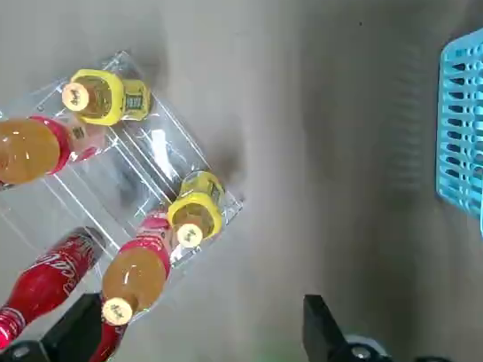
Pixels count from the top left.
the cola located at (44, 283) separation from fingertips = 9.7 inches
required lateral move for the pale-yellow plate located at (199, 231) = pale-yellow plate not visible
